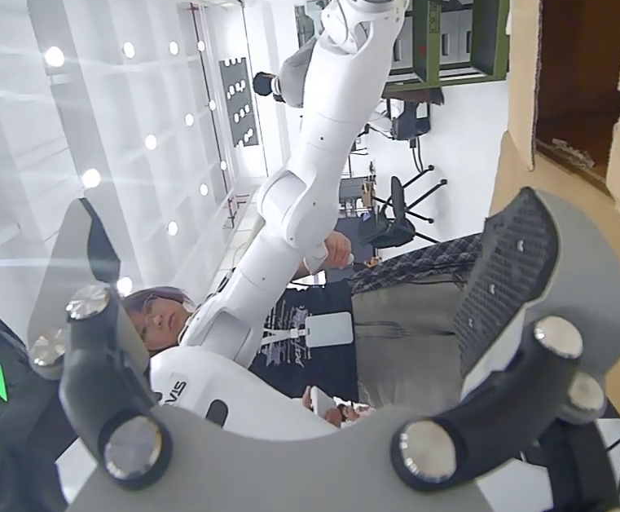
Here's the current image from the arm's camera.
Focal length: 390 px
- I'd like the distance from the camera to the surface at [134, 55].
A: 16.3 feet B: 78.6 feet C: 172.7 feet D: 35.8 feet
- A
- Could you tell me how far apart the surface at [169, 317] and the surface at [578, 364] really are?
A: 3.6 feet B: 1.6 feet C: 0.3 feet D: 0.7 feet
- A
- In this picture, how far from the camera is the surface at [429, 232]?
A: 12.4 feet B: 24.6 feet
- A
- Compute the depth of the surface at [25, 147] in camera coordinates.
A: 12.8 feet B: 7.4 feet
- A
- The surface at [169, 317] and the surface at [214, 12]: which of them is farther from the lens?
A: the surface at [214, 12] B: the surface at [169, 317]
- A
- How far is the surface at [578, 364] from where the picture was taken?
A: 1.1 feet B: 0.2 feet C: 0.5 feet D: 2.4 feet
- B
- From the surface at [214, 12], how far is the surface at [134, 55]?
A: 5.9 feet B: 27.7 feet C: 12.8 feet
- A
